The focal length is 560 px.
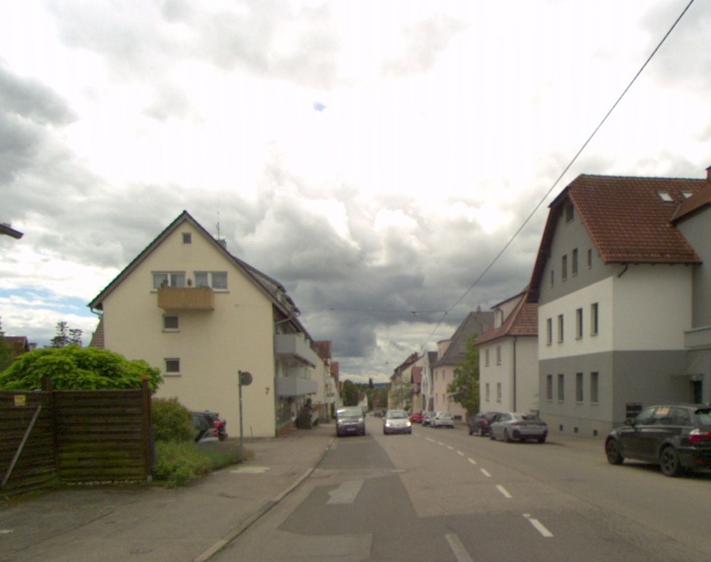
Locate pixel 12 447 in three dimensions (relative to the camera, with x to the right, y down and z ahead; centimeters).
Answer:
(-577, 290, 996)

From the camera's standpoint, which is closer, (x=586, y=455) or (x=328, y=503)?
(x=328, y=503)

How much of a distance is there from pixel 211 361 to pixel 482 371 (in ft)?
79.7

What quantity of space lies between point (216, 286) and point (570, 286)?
21313 millimetres

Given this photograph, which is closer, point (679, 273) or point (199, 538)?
point (199, 538)

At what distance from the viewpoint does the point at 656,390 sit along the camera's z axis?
2313cm

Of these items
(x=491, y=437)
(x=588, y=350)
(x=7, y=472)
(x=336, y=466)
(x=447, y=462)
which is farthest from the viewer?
(x=491, y=437)

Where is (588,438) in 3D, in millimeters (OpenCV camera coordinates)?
(11149, 7286, 24673)

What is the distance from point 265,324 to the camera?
3647 cm

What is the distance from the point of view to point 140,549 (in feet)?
22.2

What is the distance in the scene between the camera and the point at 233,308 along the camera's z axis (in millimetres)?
36614

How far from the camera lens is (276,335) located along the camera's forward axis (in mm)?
36503

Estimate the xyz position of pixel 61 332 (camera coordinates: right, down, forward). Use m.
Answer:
(-8.45, 1.69, 17.73)

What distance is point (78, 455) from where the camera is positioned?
1119cm

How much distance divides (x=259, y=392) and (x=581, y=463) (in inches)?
966

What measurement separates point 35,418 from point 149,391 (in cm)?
275

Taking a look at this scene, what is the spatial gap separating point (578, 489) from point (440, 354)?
63708 mm

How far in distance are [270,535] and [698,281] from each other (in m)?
23.4

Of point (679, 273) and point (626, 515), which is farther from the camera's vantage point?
point (679, 273)

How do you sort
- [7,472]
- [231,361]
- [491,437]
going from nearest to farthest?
1. [7,472]
2. [491,437]
3. [231,361]

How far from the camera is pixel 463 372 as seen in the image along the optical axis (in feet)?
181

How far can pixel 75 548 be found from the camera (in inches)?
271

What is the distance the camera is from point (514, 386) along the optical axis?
39890 millimetres
